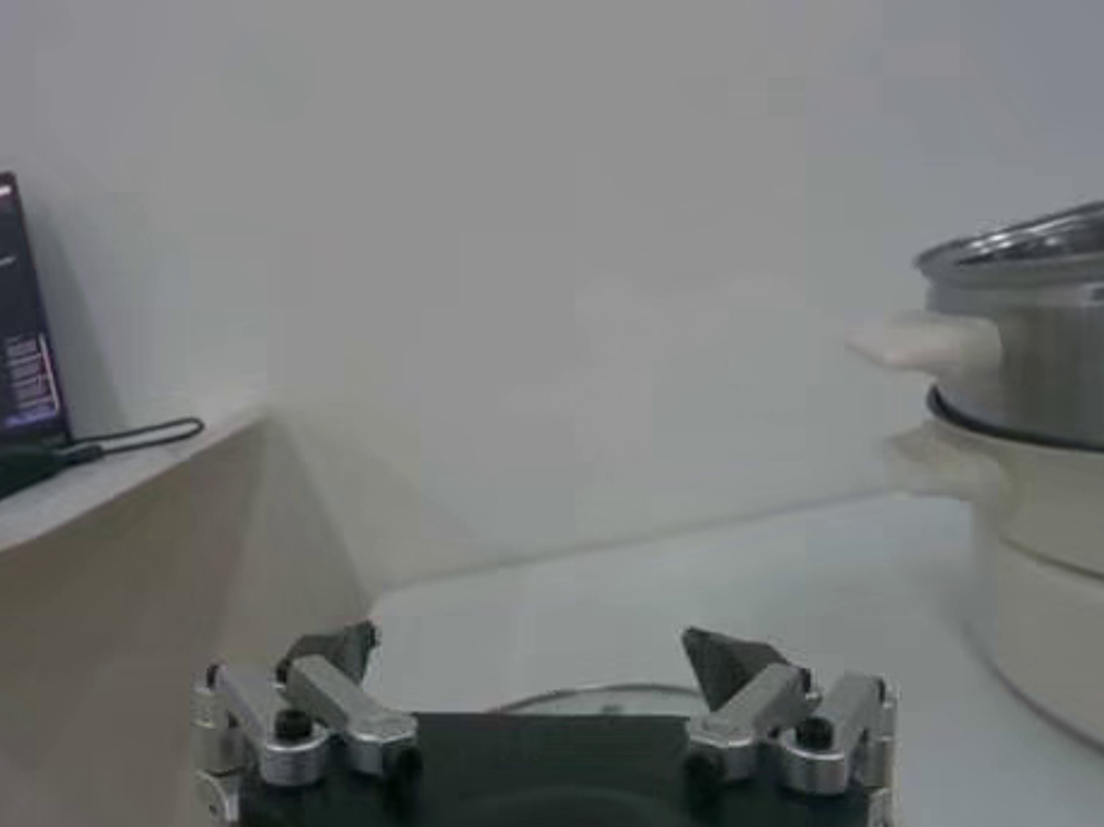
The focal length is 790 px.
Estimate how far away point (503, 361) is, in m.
0.71
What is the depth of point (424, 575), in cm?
76.3
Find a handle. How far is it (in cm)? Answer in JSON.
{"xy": [927, 342], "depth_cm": 34.6}
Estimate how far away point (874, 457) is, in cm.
68.2
